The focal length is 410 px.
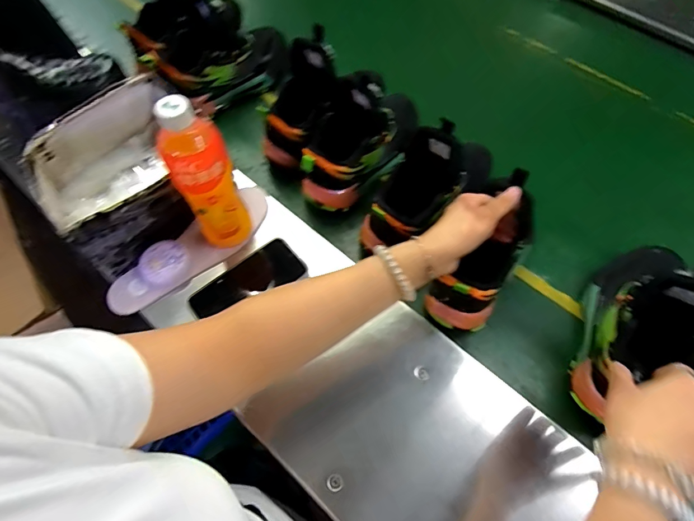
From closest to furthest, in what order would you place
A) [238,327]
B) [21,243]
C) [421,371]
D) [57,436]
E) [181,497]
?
1. [57,436]
2. [181,497]
3. [238,327]
4. [421,371]
5. [21,243]

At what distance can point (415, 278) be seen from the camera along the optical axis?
0.409m

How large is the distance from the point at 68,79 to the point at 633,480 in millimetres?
739

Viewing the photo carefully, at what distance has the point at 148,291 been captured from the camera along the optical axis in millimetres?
533

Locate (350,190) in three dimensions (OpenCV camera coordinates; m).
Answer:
(0.005, -0.102, 0.597)

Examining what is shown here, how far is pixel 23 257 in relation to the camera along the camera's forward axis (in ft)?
2.391

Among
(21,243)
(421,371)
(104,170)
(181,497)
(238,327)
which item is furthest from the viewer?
(21,243)

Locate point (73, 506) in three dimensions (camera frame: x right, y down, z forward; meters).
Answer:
(-0.126, 0.114, 0.188)

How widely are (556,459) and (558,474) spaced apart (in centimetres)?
2.0

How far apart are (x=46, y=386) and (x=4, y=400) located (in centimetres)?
2.1

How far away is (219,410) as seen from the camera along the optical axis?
358 mm

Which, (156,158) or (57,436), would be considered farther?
(156,158)

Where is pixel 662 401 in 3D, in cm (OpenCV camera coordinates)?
(25.3, 11.3, 32.7)

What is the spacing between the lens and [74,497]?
192mm

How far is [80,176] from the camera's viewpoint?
1.800 feet

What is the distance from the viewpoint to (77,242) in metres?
0.465

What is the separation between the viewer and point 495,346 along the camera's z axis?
0.532m

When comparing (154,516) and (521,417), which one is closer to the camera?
(154,516)

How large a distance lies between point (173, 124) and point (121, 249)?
204 millimetres

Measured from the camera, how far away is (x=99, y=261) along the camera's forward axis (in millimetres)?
509

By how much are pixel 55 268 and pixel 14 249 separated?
68mm

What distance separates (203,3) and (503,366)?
677 mm

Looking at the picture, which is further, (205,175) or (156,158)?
(156,158)
